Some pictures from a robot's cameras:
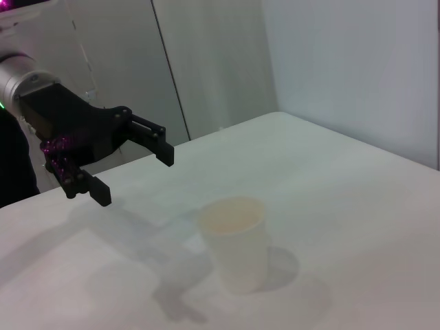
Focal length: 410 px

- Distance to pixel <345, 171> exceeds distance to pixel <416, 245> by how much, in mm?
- Approximately 172 mm.
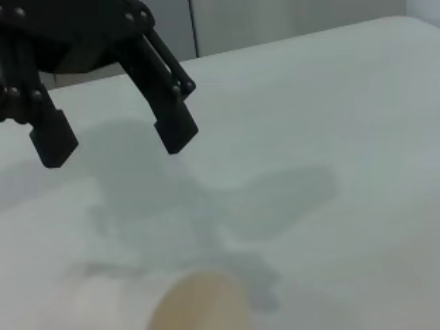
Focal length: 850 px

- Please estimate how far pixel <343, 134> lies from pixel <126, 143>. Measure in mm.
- Approximately 172 mm.
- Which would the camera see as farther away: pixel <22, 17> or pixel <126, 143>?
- Pixel <126, 143>.
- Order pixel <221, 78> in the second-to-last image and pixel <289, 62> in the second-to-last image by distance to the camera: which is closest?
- Pixel <289, 62> in the second-to-last image.
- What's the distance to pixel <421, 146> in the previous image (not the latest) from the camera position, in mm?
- Approximately 609 mm.
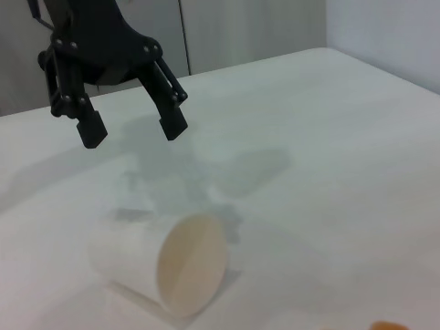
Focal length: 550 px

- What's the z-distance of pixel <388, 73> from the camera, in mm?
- Approximately 780 mm.
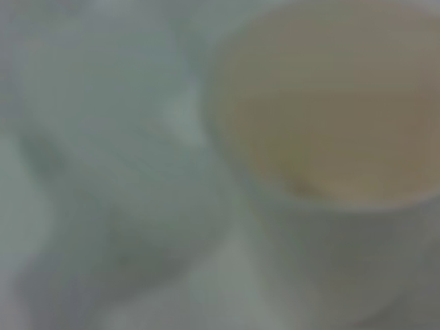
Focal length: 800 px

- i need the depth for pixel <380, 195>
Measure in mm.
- Approximately 275 mm.
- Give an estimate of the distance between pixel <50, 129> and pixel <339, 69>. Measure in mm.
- Approximately 130 mm.
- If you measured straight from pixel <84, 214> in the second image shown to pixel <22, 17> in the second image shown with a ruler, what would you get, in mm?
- Approximately 214 mm.
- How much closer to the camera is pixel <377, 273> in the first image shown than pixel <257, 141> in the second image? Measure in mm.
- 236 mm.
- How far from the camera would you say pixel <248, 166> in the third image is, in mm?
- Approximately 575 mm.
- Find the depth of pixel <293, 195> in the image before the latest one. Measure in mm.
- Approximately 521 mm.
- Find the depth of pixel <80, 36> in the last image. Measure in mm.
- Approximately 345 mm.
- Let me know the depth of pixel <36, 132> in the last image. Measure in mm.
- Approximately 316 mm.
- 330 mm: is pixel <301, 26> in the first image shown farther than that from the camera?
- Yes.
